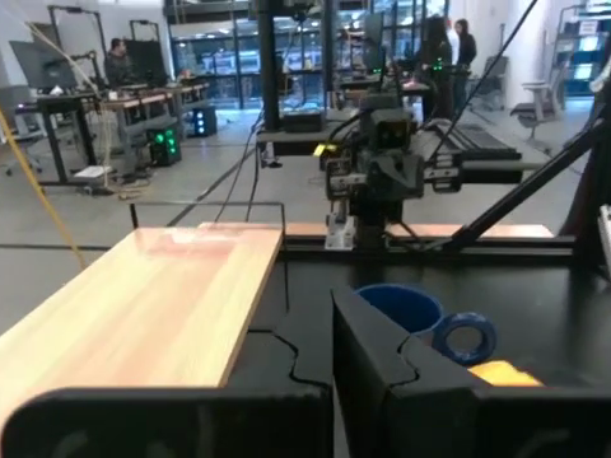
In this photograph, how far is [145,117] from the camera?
521.9 centimetres

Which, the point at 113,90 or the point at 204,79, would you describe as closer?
the point at 113,90

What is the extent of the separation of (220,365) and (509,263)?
576mm

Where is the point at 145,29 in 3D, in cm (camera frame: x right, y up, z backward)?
(-206.7, 257.1, -523.8)

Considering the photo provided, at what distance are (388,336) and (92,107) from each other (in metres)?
5.25

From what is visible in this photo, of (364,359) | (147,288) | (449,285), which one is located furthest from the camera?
(449,285)

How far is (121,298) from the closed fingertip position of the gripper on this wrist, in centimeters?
32.9

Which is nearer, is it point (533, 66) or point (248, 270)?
point (248, 270)

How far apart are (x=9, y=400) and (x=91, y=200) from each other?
170.21 inches

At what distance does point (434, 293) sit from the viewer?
630mm

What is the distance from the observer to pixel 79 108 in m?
4.33

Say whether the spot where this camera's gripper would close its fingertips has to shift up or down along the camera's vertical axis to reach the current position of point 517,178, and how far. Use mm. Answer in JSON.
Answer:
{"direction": "up", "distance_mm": 151}

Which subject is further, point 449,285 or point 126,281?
point 449,285

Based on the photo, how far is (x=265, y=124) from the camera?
4.110ft

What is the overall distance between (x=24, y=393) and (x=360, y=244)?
22.43 inches

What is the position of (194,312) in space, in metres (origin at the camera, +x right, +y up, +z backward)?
(-0.098, -0.073, -0.356)

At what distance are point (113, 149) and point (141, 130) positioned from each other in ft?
1.38

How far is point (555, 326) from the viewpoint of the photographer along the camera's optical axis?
54.3 cm

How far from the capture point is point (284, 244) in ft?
2.55

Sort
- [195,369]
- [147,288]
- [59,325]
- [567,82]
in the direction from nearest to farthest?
[195,369] < [59,325] < [147,288] < [567,82]

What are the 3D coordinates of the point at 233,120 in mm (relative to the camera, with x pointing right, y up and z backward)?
(-1042, 1564, -5909)

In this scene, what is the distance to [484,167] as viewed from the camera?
3.525 ft

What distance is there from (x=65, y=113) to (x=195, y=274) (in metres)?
4.95

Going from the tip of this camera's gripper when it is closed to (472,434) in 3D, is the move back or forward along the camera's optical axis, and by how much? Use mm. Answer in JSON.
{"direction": "back", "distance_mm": 72}

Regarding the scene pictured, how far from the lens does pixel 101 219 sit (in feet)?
11.70

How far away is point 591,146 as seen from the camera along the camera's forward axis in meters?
0.64

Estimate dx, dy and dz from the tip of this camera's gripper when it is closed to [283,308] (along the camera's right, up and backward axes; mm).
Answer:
(-40, -98, -500)
